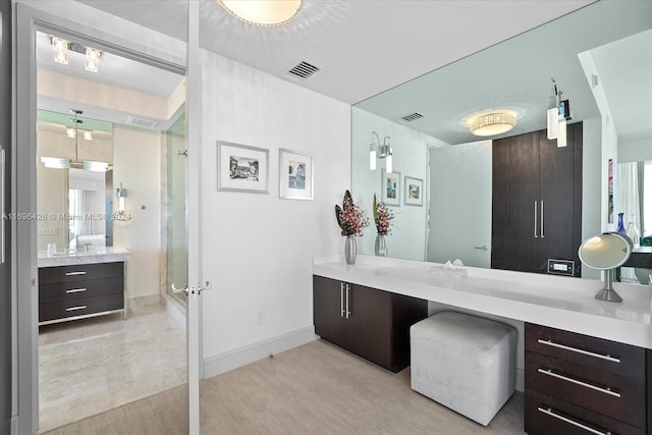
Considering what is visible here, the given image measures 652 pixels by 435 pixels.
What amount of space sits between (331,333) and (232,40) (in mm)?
2830

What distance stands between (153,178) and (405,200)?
8.57 ft

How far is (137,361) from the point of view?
2404 millimetres

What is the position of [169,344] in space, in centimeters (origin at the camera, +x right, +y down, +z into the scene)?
(-141, 115, 253)

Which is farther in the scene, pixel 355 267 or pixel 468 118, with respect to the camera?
pixel 355 267

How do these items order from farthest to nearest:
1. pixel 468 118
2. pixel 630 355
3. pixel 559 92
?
1. pixel 468 118
2. pixel 559 92
3. pixel 630 355

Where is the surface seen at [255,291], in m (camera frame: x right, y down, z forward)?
(-0.67, 0.71, 2.66)

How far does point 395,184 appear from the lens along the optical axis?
10.3 ft

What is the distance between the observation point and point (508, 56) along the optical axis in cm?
221

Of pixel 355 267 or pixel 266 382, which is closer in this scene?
pixel 266 382

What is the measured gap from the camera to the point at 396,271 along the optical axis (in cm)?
269

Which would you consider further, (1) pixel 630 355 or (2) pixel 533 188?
(2) pixel 533 188

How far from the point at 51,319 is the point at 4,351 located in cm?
73

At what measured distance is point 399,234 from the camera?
3109mm

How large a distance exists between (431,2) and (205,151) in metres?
1.97

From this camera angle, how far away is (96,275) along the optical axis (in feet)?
8.57

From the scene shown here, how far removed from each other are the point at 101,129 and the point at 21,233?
54.4 inches

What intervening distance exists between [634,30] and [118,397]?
4164mm

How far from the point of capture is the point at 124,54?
6.68 ft

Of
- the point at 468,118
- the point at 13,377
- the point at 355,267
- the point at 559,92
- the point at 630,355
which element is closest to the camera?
the point at 630,355

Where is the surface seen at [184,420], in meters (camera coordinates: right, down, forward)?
(-0.93, 1.33, 1.84)

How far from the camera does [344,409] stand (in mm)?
1956

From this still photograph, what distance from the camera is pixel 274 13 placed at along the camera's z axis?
170cm
